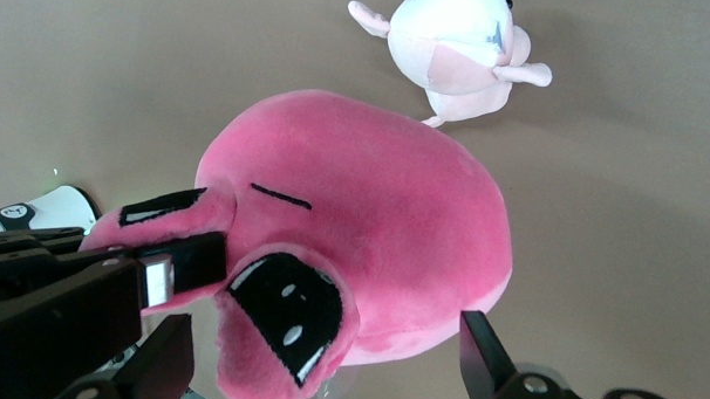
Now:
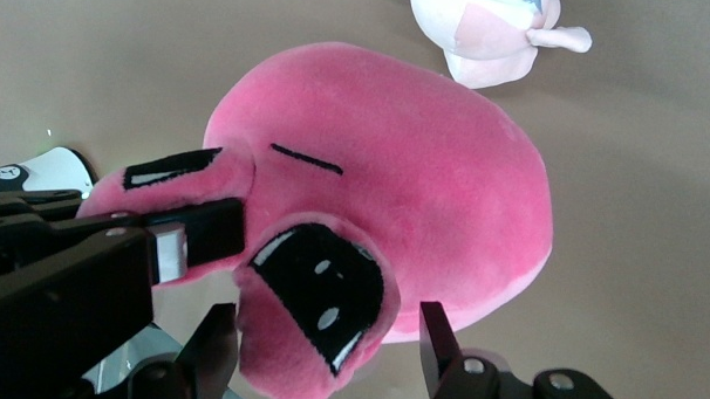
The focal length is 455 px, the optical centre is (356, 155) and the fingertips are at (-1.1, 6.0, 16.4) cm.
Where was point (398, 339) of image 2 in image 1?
[370, 360]
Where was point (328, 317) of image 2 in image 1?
[292, 334]
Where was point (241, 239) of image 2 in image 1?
[224, 268]
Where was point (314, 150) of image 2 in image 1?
[287, 188]
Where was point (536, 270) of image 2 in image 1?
[496, 293]
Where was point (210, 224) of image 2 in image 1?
[194, 255]
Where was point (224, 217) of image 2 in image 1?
[207, 248]
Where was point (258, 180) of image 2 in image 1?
[238, 216]
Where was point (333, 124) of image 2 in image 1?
[303, 165]
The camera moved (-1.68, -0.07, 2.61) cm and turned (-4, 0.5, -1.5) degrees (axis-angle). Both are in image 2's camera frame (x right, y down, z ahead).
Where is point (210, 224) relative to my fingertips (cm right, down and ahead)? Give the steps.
Match in image 1: (194, 255)
Lens distortion: small
Without the rotation = (194, 255) rotated by (4, -0.5, 1.5) degrees = (189, 218)
Parallax in x = 189 - 210 = -21 px
Pixels from centre = 189 - 356 = -167 px
Depth = (focal length * move right - pixels from centre * move ahead) / parallax = (455 * (-1.68) - (-167) * 2.61) / (-21) = (-764.4 - (-435.87)) / (-21) = -328.53 / (-21) = 15.6 cm
Right of the camera = (x - centre x) * depth / focal length = (210 - 356) * 15.6 / 455 = -5.0 cm
Down from the camera = (y - centre y) * depth / focal length = (224 - 155) * 15.6 / 455 = 2.4 cm
Offset = (right, down, depth) - fingertips = (-5.0, 2.4, 15.6) - (-1.1, 6.0, 16.4) = (-3.9, -3.6, -0.8) cm
Would the fingertips close on that exact spot? no
